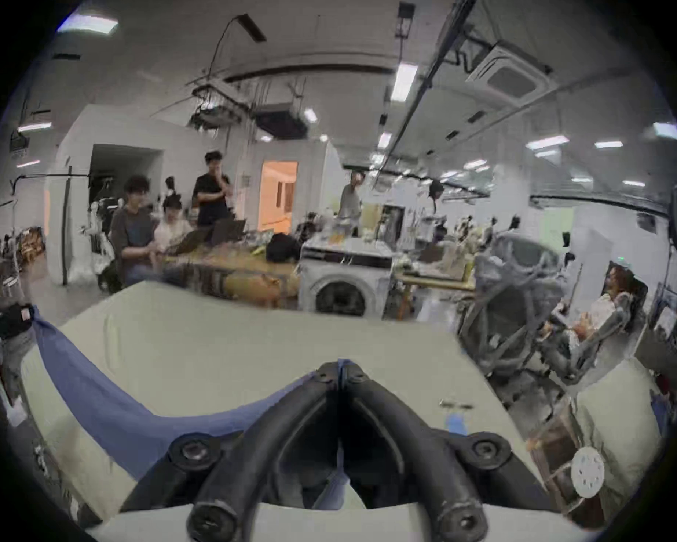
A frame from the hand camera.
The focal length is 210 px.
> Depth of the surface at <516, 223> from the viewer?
294.3 cm
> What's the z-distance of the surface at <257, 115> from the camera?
395.2 cm
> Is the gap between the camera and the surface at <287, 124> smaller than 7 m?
yes
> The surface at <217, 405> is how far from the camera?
45.1 cm
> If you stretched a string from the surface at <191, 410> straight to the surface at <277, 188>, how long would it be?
651.5 cm
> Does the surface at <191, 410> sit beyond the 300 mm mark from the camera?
yes
